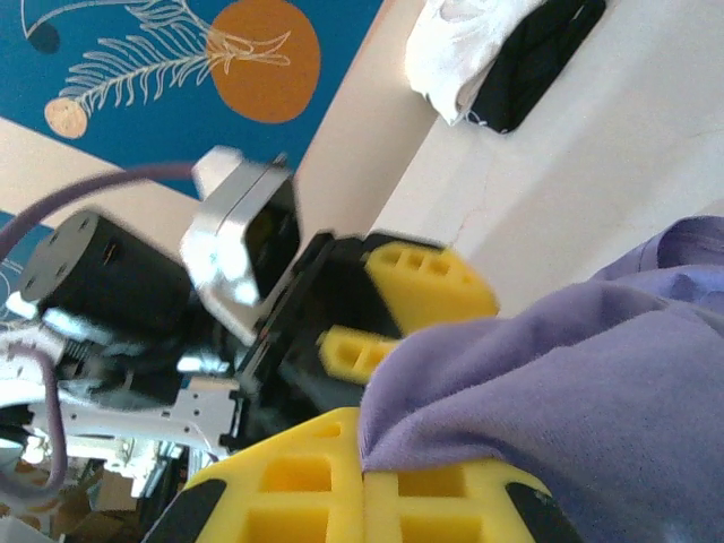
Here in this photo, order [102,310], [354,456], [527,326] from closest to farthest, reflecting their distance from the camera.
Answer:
[354,456] → [527,326] → [102,310]

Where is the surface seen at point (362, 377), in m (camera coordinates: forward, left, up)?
(0.168, -0.001, -0.040)

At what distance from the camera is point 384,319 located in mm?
232

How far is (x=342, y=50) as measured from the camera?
639 millimetres

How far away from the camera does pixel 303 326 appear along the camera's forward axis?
0.201m

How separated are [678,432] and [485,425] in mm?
34

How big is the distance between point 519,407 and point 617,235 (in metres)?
0.318

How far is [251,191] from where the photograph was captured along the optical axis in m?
0.168

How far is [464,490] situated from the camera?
6.5cm

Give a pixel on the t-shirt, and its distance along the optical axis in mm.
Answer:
(587,385), 77 mm

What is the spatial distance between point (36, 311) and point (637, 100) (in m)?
0.439

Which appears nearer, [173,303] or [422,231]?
[173,303]

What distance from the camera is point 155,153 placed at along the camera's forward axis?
628 millimetres

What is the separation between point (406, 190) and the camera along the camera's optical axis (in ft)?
2.110

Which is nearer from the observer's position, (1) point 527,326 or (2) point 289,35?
(1) point 527,326

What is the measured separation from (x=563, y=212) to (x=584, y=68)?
0.156m

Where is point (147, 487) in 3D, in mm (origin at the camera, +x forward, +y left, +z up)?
(1289, 621, -631)

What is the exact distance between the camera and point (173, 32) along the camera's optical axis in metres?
0.571
